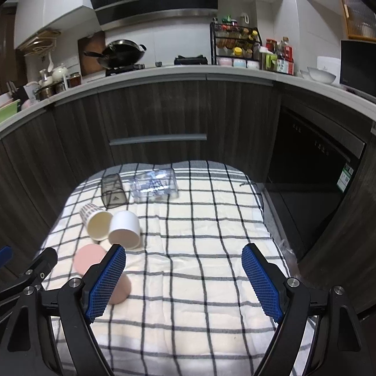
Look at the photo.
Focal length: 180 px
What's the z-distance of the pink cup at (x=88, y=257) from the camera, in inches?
Maybe 8.6 inches.

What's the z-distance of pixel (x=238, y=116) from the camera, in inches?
Maybe 35.3 inches.

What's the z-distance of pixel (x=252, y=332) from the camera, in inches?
Maybe 8.0 inches.

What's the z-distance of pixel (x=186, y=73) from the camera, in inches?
Maybe 29.9 inches.

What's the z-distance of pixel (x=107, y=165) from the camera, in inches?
Maybe 43.5 inches.

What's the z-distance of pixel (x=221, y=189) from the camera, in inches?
Maybe 19.8 inches.

